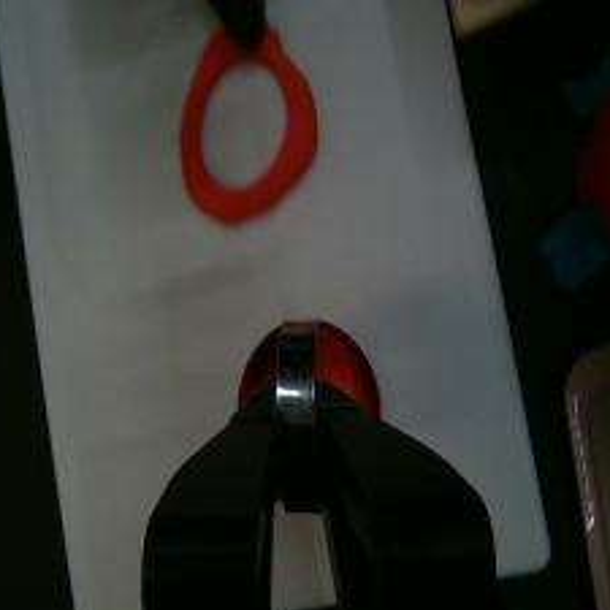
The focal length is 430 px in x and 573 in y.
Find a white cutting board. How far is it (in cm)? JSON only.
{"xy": [150, 313], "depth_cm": 28.1}
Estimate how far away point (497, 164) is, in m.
0.24
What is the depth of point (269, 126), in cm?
27.1
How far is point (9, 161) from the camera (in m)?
0.31
